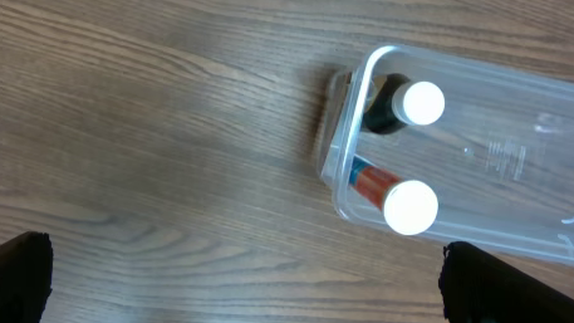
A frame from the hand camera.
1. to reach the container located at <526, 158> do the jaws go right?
yes
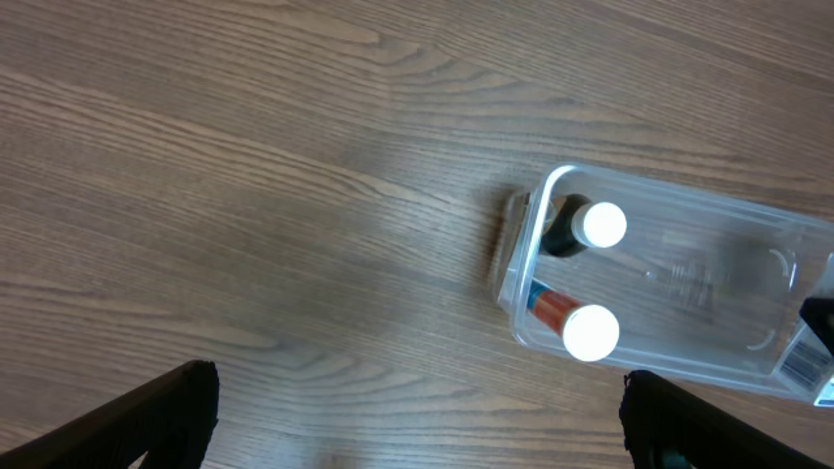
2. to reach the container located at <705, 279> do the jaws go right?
yes
